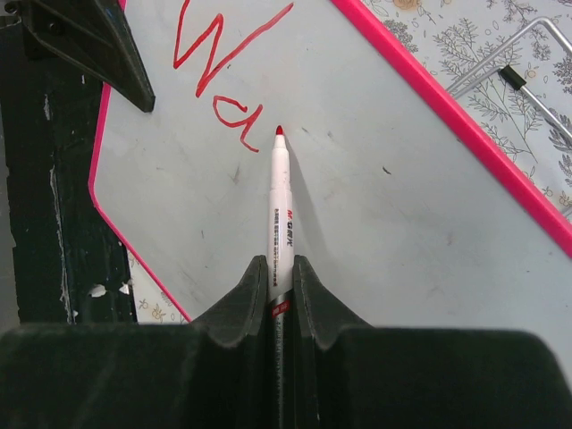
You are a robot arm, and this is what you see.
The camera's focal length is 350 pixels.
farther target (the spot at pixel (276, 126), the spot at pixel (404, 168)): spot at pixel (276, 126)
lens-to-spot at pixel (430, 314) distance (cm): 15
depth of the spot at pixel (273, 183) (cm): 14
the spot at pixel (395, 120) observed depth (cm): 13
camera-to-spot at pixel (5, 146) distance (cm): 39
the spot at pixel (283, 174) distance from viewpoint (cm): 15
